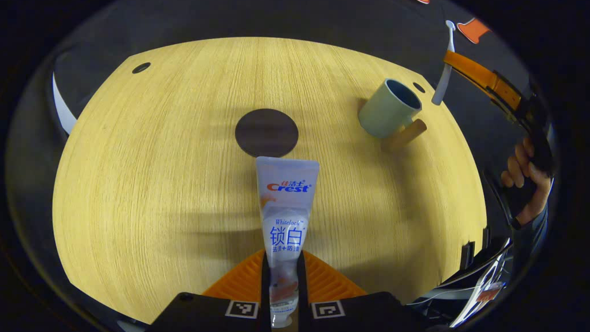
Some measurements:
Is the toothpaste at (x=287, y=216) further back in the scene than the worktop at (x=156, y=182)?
No.
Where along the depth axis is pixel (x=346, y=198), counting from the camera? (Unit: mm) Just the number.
233
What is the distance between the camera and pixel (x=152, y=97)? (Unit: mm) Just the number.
245
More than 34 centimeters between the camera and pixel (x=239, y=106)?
No.
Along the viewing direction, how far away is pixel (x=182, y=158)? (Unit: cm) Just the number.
21.1
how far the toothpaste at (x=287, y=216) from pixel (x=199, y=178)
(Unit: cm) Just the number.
14.3
